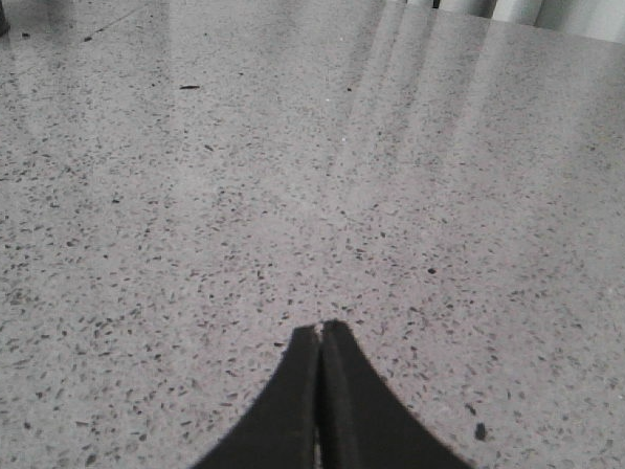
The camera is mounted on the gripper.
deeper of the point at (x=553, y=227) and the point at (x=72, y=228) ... point at (x=553, y=227)
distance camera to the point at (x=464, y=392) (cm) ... 16
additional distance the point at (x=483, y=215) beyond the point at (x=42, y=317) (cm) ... 8
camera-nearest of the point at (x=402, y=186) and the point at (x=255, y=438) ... point at (x=255, y=438)
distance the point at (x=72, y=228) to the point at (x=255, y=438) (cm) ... 16
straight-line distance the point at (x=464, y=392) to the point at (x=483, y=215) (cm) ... 11
